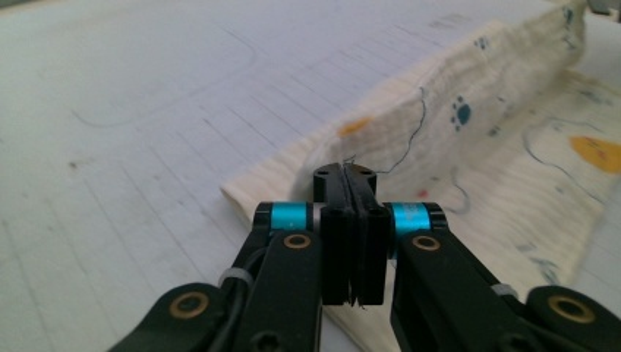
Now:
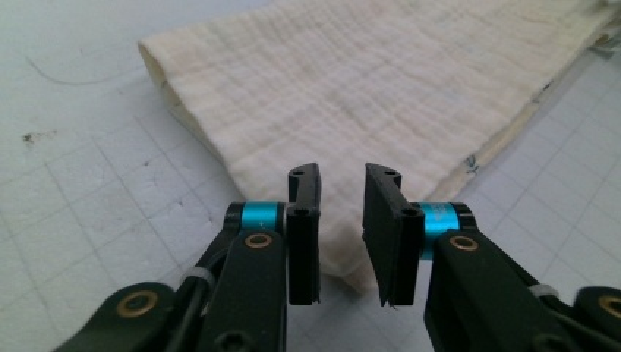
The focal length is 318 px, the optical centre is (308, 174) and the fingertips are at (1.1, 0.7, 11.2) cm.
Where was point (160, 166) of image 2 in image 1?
[167, 179]
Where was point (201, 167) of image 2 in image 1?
[198, 178]
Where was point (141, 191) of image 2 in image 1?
[153, 196]
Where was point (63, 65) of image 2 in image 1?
[98, 113]
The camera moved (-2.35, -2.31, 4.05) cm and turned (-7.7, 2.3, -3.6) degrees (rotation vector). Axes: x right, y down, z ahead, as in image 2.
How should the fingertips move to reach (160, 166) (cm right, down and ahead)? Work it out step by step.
In image 1: (167, 179)
Lens distortion: small
With the camera's turn undone = (167, 179) rotated by (7.7, -2.3, 3.6) degrees = (151, 126)
Shift in y = 126 - 166 = -40 px
Pixels from centre = 126 - 174 = -48 px
Depth = (focal length * move down - pixels from centre * move ahead) / shift = (318 * (-2.31) - (-48) * 4.05) / (-40) = (-734.58 - (-194.4)) / (-40) = -540.18 / (-40) = 13.5 cm
Right of the camera = (x - centre x) * depth / focal length = (160 - 308) * 13.5 / 318 = -6.3 cm
Down from the camera = (y - centre y) * depth / focal length = (166 - 174) * 13.5 / 318 = -0.3 cm
From the fingertips = (right, down, depth) - fingertips = (-6.3, -0.3, 13.5) - (1.1, 0.7, 11.2) = (-7.4, -1.0, 2.3) cm
Would the fingertips close on that exact spot? no
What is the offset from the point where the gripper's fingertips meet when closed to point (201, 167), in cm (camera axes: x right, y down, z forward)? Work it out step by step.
In image 1: (198, 178)
Lens distortion: small
With the camera's turn undone = (198, 178) rotated by (7.7, -2.3, 3.6) degrees = (184, 127)
Shift in y = 127 - 167 = -40 px
Pixels from centre = 127 - 174 = -47 px
Depth = (focal length * move down - pixels from centre * move ahead) / shift = (318 * (-2.31) - (-47) * 4.05) / (-40) = (-734.58 - (-190.35)) / (-40) = -544.23 / (-40) = 13.6 cm
Right of the camera = (x - centre x) * depth / focal length = (201 - 308) * 13.6 / 318 = -4.6 cm
Down from the camera = (y - centre y) * depth / focal length = (167 - 174) * 13.6 / 318 = -0.3 cm
From the fingertips = (right, down, depth) - fingertips = (-4.6, -0.3, 13.6) - (1.1, 0.7, 11.2) = (-5.7, -1.0, 2.4) cm
Would the fingertips close on that exact spot? no
